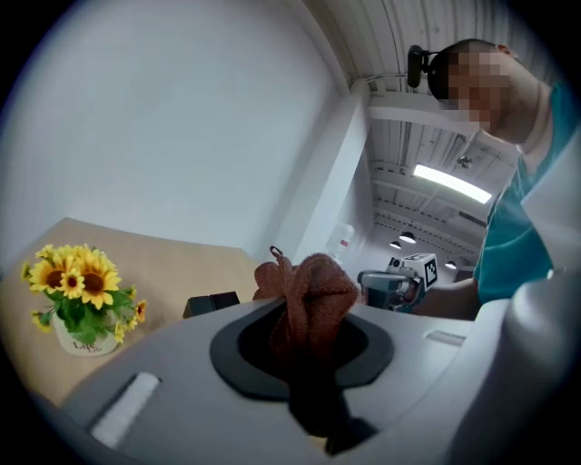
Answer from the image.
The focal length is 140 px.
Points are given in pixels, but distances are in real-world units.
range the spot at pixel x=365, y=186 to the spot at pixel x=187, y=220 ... 3.10 metres
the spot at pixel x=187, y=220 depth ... 0.60 metres
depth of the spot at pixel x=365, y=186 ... 2.70 metres
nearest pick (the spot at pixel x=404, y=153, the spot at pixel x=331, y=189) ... The spot at pixel x=331, y=189
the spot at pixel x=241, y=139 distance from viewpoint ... 0.65 metres
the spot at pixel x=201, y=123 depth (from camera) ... 0.47 metres
